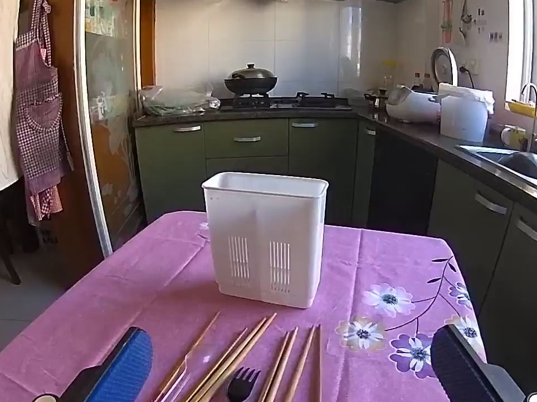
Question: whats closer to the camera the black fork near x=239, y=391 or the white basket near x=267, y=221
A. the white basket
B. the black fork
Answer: B. the black fork

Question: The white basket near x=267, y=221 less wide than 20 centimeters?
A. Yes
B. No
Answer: A. Yes

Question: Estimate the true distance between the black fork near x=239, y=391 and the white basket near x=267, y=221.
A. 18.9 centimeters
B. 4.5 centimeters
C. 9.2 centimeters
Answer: A. 18.9 centimeters

